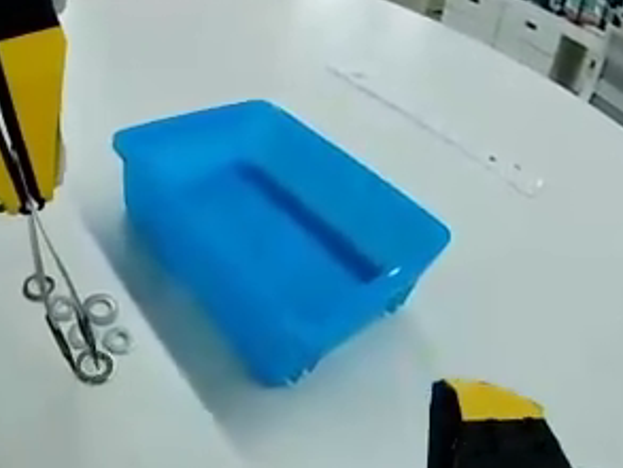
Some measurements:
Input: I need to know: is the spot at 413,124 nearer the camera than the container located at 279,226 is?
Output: No
